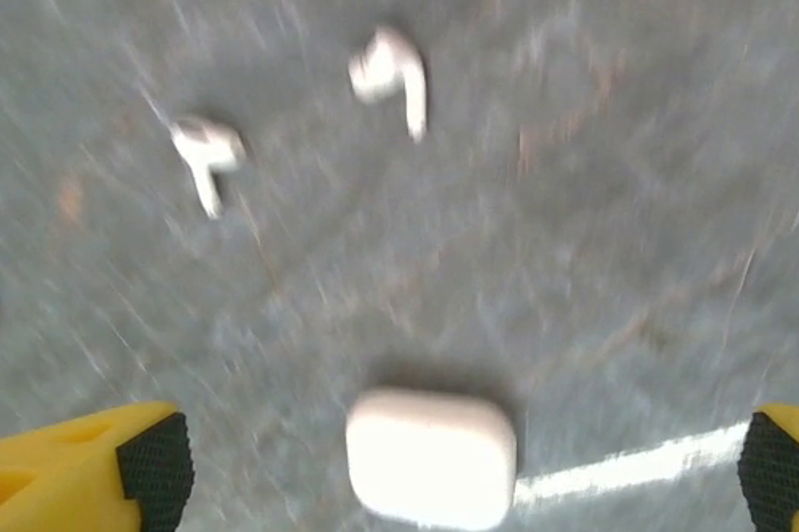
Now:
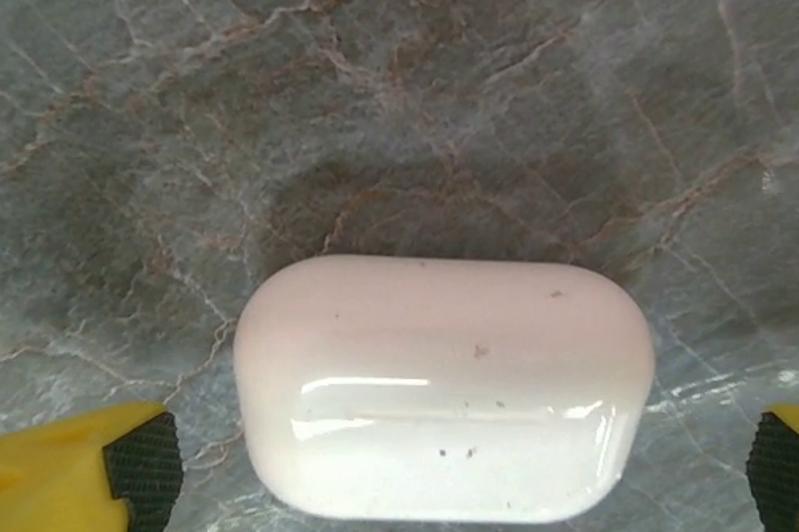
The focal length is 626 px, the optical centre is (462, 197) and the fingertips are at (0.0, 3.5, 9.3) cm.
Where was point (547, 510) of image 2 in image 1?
[473, 527]
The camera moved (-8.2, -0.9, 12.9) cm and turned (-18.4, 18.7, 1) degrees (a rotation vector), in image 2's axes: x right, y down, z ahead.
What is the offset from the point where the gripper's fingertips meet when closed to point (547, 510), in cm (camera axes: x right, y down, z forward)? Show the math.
Match in image 1: (473, 527)
Lens distortion: small
Corrected for the turn = (473, 527) rotated by (18.4, -18.7, -1) degrees = (275, 310)
Shift in x = 275 − 547 = -272 px
Pixels from centre = 275 − 462 = -187 px
Depth = (focal length × move right − pixels from centre × move ahead) / shift = (626 × (-8.2) − (-187) × 12.9) / (-272) = (-5133.2 − (-2412.3)) / (-272) = -2720.9 / (-272) = 10.0 cm
Right of the camera = (x − centre x) × depth / focal length = (547 − 462) × 10.0 / 626 = 1.4 cm
Down from the camera = (y − centre y) × depth / focal length = (510 − 197) × 10.0 / 626 = 5.0 cm
From the fingertips = (right, down, depth) − fingertips = (1.4, 5.0, 10.0) − (0.0, 3.5, 9.3) = (1.4, 1.5, 0.7) cm
Between the fingers? maybe
